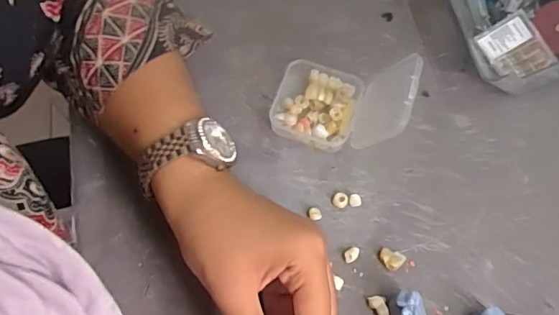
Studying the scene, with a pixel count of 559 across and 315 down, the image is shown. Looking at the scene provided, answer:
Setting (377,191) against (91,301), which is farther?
(377,191)

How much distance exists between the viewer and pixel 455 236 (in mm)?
327

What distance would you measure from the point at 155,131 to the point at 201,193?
4.5 cm

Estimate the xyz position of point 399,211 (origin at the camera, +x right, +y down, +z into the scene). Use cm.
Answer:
(8.0, 3.6, 33.3)

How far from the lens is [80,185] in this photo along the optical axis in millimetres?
332

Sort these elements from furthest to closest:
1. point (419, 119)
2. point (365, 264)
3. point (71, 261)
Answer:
point (419, 119)
point (365, 264)
point (71, 261)

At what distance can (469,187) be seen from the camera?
0.340 m

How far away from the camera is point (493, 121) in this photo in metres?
0.356

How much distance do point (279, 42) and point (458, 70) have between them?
0.134 m

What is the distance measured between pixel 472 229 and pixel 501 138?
0.233 feet

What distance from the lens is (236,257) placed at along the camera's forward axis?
0.250 m

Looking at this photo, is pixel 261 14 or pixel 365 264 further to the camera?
pixel 261 14

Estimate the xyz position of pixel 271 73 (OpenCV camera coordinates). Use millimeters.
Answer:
(-6, -61, 364)

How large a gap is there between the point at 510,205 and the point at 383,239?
90mm

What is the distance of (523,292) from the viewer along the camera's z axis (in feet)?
1.033

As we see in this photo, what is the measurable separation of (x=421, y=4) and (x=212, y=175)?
23.0cm

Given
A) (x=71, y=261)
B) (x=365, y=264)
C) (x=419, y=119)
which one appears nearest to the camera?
(x=71, y=261)

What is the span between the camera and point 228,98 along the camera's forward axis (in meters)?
0.357

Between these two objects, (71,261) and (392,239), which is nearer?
(71,261)

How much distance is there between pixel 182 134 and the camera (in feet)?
0.893

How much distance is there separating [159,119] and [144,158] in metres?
0.023

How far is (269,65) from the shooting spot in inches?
14.50

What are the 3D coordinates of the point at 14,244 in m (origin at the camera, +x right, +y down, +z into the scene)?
(-0.109, 0.036, 0.206)
